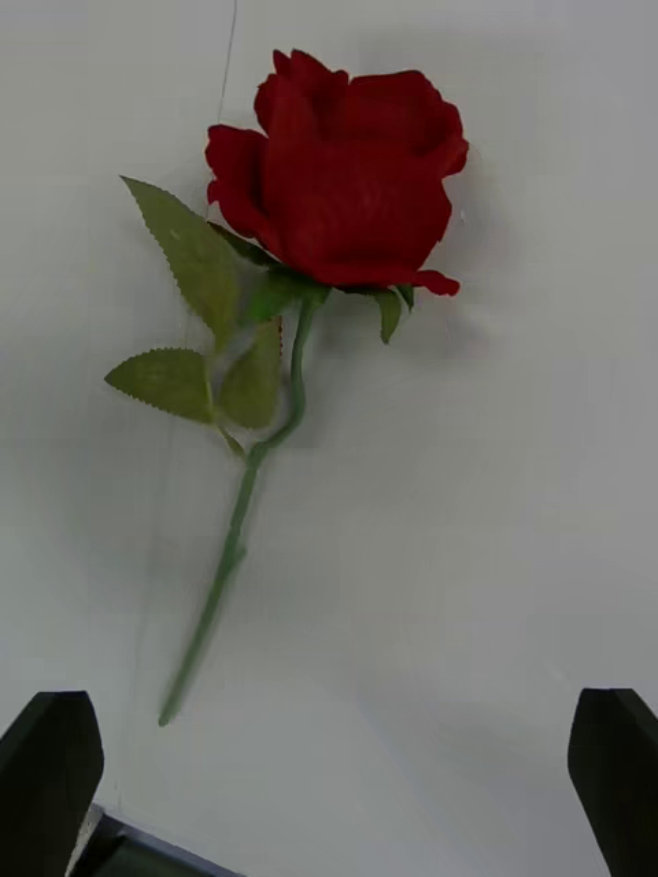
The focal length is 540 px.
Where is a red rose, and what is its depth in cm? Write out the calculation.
Location: (332, 178)
Edge pixels: (207, 160), (442, 178)
Span in pixels = sqrt((442 - 207)**2 + (178 - 160)**2) = 236 px
Physical span ~ 7.1 cm
Depth = focal length * physical span / span in pixels = 540 * 7.1 / 236 = 16.2 cm
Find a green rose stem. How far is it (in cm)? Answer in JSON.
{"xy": [232, 552], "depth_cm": 25.6}
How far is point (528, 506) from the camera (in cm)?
21.3
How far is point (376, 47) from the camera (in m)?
0.192
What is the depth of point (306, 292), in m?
0.199
